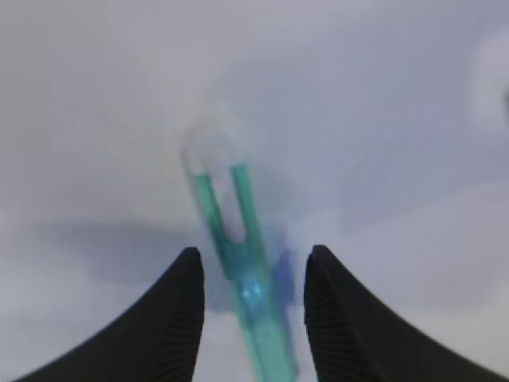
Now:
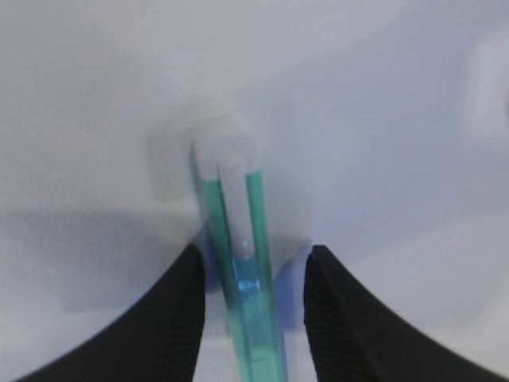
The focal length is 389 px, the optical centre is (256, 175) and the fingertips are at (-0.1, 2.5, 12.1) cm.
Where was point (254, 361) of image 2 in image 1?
[259, 335]
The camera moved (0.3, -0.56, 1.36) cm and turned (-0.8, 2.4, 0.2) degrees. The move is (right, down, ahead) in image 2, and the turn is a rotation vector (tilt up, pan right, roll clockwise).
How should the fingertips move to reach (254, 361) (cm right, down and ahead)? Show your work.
Match in image 1: (259, 335)
Lens distortion: small
Corrected for the turn = (259, 335) rotated by (0.8, -2.4, -0.2) degrees = (243, 329)
Shift in y = 329 - 361 = -32 px
Pixels from centre = 329 - 175 = 154 px
Depth = (focal length · move down - pixels from centre · move ahead) / shift = (389 · (-0.56) - 154 · 1.36) / (-32) = (-217.84 - 209.44) / (-32) = -427.28 / (-32) = 13.4 cm
Right of the camera = (x - centre x) · depth / focal length = (254 - 256) · 13.4 / 389 = -0.1 cm
Down from the camera = (y - centre y) · depth / focal length = (361 - 175) · 13.4 / 389 = 6.4 cm
From the fingertips = (right, down, depth) - fingertips = (-0.1, 6.4, 13.4) - (-0.1, 2.5, 12.1) = (0.0, 3.9, 1.3) cm
Between the fingers? no
